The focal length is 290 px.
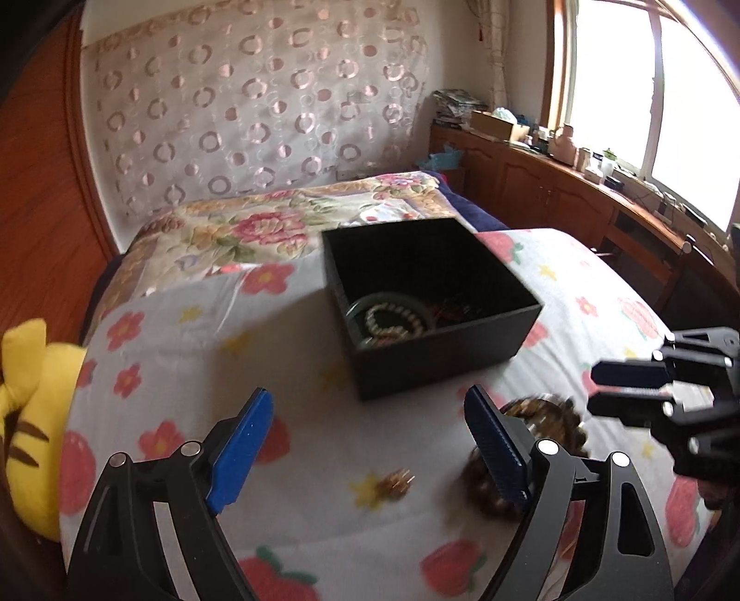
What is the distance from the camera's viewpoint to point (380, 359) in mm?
147

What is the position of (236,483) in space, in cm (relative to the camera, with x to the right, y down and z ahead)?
(-4.1, 5.2, 6.9)

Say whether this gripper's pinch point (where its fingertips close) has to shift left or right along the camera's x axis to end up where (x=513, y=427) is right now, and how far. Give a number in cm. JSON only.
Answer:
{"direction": "right", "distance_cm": 4.8}

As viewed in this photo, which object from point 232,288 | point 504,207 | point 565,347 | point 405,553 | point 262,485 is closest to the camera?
point 405,553

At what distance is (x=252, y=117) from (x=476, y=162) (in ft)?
4.826

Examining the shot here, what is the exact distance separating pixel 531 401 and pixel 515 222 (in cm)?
161.7

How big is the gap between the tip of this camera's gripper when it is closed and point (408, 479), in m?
0.062

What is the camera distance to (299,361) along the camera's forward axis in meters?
0.200

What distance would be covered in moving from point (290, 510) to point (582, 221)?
4.900 ft

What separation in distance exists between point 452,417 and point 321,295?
0.151 meters

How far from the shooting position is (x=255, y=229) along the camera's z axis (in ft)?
2.979

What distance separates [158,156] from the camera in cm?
124.7

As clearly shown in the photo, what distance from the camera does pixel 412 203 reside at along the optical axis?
3.504ft

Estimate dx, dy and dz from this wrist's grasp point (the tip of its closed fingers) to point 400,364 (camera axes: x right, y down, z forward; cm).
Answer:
(1.7, -0.7, 2.5)

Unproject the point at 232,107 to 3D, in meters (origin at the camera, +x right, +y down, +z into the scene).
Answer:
(-0.853, -1.289, 1.272)

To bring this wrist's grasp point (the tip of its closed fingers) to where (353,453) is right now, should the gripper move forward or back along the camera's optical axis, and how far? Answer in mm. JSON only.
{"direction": "forward", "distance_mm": 22}

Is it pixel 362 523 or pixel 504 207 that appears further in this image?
pixel 504 207

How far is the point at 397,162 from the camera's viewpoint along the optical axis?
6.299 ft

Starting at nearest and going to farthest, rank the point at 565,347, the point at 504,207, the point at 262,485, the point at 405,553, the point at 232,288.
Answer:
the point at 405,553, the point at 262,485, the point at 565,347, the point at 232,288, the point at 504,207

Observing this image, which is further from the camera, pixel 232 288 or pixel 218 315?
pixel 232 288

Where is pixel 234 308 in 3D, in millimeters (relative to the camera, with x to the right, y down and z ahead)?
(-122, -6, 238)

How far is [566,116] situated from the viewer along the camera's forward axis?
1.220 meters

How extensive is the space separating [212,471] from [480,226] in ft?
3.570

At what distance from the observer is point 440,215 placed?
1.001 metres

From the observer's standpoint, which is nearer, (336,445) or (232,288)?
(336,445)

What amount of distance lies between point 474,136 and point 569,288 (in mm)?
1719

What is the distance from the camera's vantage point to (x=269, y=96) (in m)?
1.319
